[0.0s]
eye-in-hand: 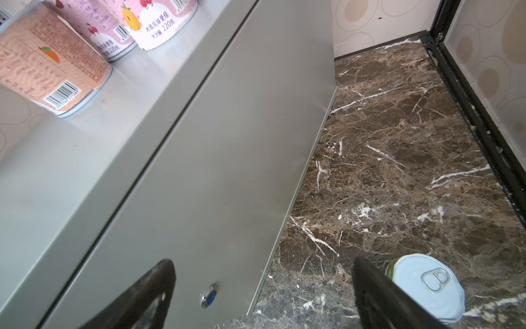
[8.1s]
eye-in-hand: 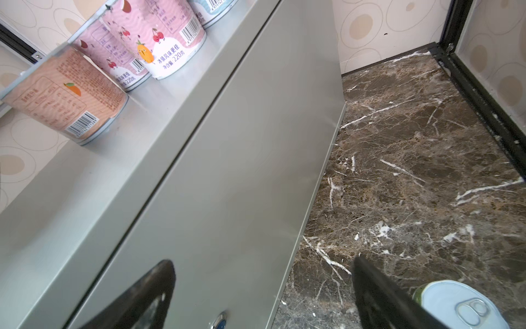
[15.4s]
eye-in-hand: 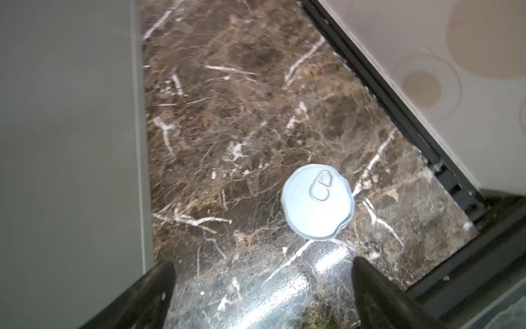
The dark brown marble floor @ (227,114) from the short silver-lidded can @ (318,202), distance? 18.1 centimetres
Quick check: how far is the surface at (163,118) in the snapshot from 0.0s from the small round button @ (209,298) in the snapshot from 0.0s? 20.6 centimetres
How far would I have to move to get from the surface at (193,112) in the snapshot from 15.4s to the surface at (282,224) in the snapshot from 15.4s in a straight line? 20.8 centimetres
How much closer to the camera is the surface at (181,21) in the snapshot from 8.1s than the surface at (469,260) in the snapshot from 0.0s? 11.1 centimetres
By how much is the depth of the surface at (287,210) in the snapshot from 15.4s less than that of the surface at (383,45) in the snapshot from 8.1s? 34.3 centimetres
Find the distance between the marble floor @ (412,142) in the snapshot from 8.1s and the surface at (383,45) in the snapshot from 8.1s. 32.1 centimetres
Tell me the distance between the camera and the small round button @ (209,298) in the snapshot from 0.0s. 22.5 centimetres
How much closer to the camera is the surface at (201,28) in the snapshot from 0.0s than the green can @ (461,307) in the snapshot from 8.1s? 6.5 centimetres
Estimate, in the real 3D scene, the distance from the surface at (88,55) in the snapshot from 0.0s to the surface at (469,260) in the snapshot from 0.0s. 55.2 centimetres
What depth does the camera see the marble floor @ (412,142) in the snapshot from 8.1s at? 39.1 centimetres
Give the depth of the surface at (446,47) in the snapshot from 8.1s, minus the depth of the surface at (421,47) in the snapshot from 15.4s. 24.7 centimetres
